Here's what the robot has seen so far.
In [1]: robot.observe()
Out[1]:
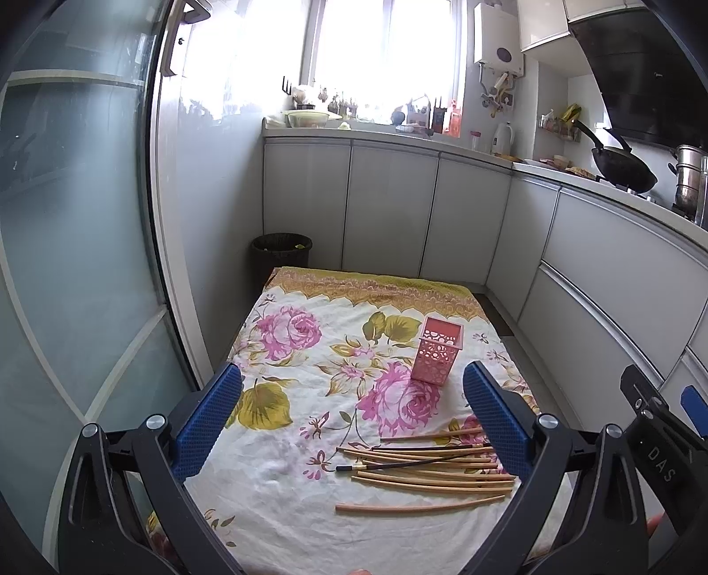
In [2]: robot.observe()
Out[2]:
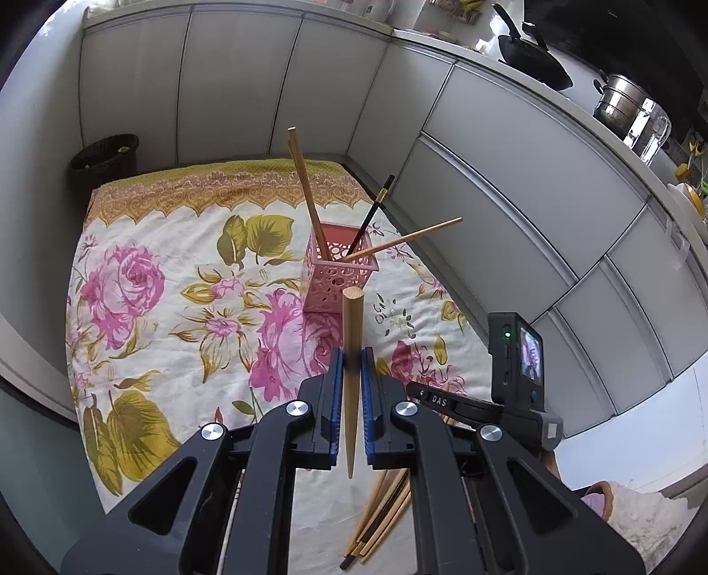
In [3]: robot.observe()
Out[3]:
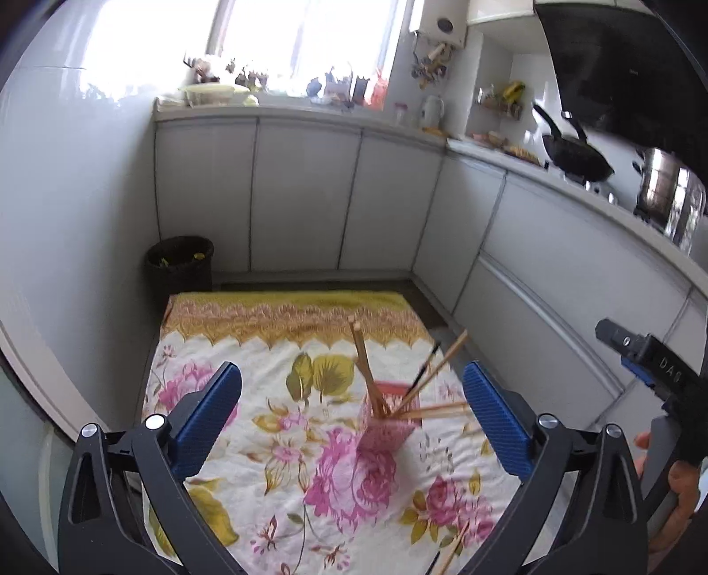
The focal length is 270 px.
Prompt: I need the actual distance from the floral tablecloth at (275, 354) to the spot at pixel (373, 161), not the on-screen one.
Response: 856 millimetres.

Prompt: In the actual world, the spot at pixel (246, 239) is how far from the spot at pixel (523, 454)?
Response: 1131 millimetres.

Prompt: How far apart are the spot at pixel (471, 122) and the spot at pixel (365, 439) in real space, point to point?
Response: 1603 millimetres.

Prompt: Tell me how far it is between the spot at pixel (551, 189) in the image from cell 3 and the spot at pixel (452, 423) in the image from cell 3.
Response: 712 millimetres.

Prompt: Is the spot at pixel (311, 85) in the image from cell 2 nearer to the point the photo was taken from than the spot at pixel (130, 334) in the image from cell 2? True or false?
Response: False.

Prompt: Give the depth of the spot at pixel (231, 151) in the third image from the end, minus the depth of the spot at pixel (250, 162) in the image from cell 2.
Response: 249 millimetres.

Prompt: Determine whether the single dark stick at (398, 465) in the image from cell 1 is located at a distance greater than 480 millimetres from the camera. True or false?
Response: False.

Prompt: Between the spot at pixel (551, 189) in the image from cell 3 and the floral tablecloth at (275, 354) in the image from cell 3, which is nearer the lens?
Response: The floral tablecloth at (275, 354) in the image from cell 3.

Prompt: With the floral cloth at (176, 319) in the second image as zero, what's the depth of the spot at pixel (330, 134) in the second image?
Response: 823 millimetres.

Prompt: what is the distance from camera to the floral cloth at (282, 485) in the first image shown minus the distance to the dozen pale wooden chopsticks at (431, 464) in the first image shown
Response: -44 millimetres.

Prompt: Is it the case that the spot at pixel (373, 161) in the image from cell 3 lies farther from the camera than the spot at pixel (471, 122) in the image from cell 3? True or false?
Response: False.

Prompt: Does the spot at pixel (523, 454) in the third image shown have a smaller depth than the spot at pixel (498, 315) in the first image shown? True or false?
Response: True.

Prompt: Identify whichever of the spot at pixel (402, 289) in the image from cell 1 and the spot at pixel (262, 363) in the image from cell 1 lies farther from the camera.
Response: The spot at pixel (402, 289) in the image from cell 1.

